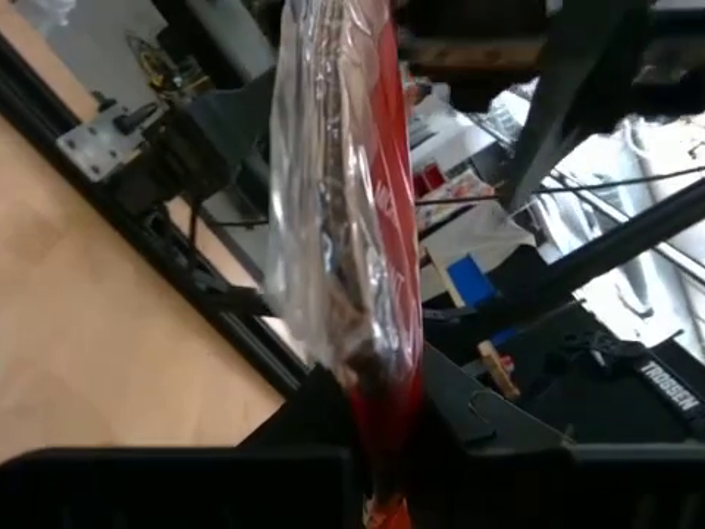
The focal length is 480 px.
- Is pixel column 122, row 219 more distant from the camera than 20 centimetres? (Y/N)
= Y.
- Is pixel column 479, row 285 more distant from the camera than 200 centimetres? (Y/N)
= Y.
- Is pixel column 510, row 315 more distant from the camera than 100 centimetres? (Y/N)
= N.
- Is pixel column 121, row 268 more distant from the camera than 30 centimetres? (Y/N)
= Y.
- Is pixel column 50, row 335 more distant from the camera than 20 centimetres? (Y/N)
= Y.
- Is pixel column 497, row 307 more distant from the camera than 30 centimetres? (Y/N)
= Y.
